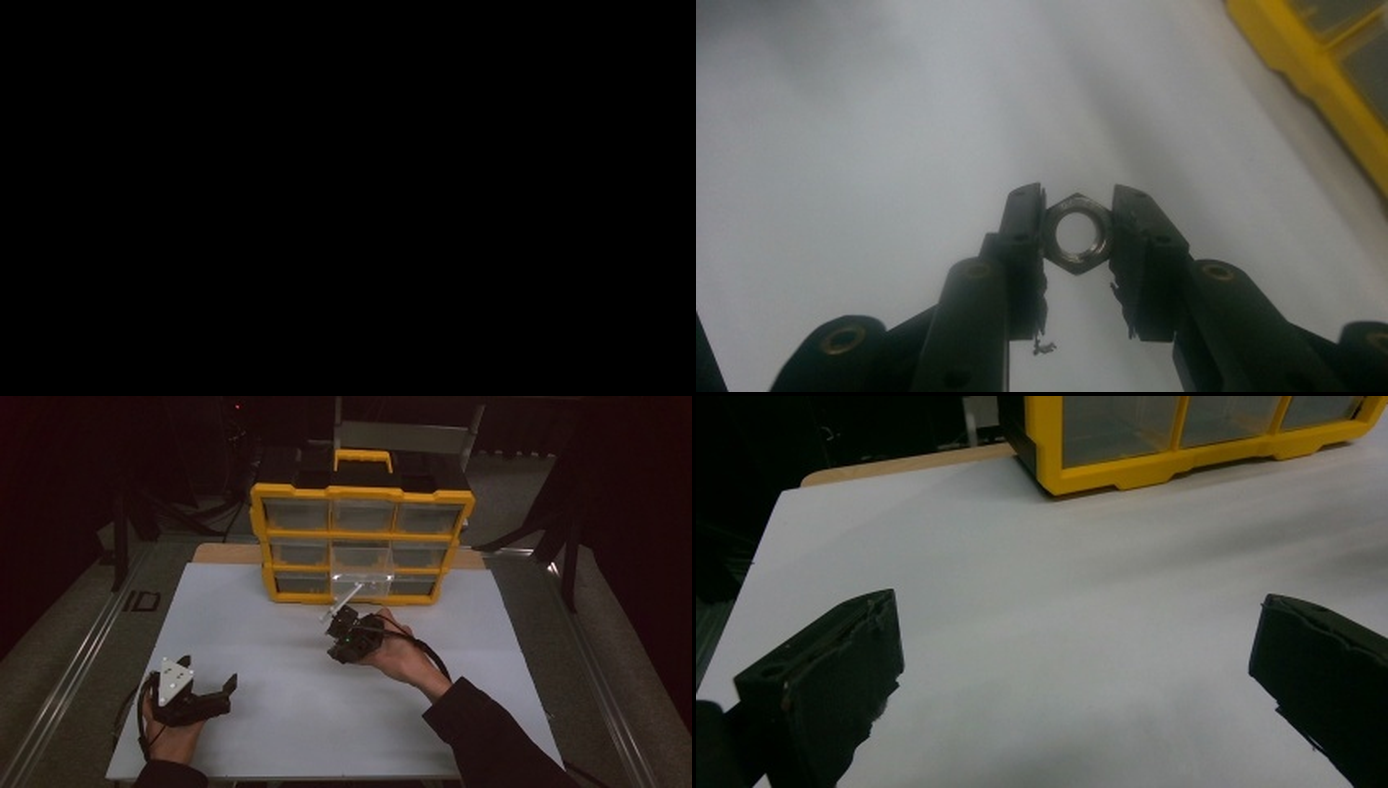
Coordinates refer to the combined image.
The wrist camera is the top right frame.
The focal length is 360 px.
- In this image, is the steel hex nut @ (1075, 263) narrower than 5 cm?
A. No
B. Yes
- B
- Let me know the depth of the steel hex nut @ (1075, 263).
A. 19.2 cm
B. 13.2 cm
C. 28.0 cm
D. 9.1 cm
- D
